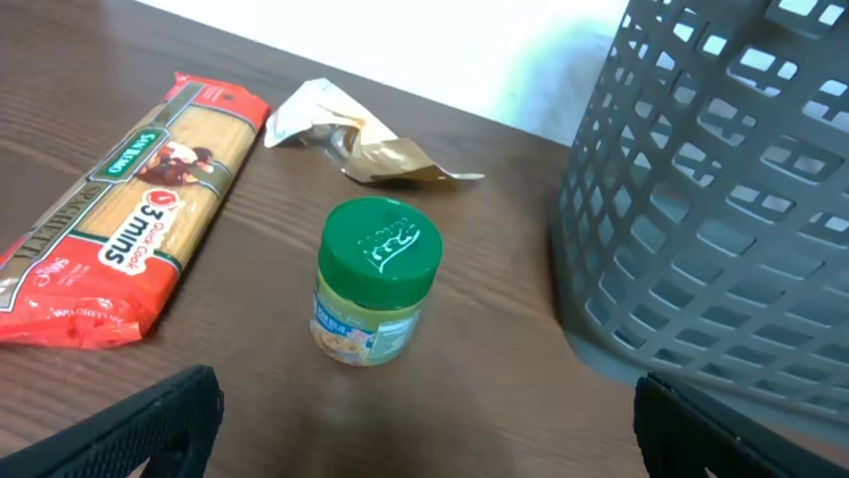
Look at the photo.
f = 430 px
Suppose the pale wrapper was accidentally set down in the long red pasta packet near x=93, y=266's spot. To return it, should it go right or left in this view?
right

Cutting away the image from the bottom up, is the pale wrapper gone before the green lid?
no

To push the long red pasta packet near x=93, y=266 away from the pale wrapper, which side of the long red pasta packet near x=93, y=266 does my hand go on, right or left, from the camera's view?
right

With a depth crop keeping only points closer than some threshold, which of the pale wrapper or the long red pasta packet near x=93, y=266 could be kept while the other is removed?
the long red pasta packet

